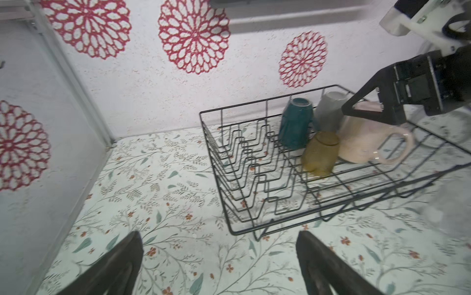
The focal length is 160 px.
[request] Please indicate whether the dark teal mug is to the left or right of the robot's gripper in the image.
[reply] right
[request] Camera stays still; the amber tumbler moves. Right or left to be horizontally centred?
[reply] left
[request] Relative to the dark teal mug at column 298, row 113, where is the dish rack at column 273, row 198 along the camera's left/right, up/down and forward/back axes? Use inches. Count left and down and forward as positive.
[reply] (2.7, 7.3, -1.2)
[request] If the amber tumbler were slid to the dish rack at column 273, row 198, which way would it move in the image, down or up?
[reply] down
